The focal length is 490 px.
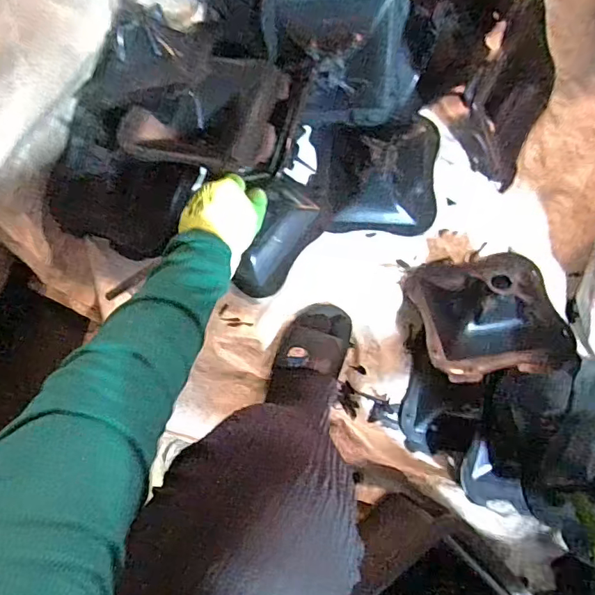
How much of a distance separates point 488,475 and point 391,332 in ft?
0.737

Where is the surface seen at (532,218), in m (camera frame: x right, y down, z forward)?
(0.343, -0.114, 0.752)

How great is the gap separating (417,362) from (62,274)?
549mm

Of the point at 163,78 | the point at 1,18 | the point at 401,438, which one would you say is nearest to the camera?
the point at 1,18

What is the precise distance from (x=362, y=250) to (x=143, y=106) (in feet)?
1.195

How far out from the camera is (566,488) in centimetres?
56.4

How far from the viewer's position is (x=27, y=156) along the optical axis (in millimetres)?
622

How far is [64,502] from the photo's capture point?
23.5cm

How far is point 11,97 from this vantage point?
529 millimetres

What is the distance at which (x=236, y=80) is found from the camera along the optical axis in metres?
0.669

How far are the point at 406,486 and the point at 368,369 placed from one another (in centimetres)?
16.7

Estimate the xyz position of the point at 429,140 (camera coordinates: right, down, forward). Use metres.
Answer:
(0.194, -0.232, 0.759)

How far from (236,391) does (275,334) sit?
101mm

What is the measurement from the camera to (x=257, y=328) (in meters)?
0.720

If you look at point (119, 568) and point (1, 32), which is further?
point (1, 32)

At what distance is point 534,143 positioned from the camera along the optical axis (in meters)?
0.768

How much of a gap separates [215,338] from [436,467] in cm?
36.5

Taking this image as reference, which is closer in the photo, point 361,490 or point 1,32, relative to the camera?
point 1,32

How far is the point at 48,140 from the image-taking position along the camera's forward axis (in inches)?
25.75

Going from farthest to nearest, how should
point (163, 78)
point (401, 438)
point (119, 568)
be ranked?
point (401, 438)
point (163, 78)
point (119, 568)

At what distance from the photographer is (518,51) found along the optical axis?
27.91 inches

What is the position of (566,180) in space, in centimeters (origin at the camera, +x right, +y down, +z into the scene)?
(39.1, -16.8, 75.4)
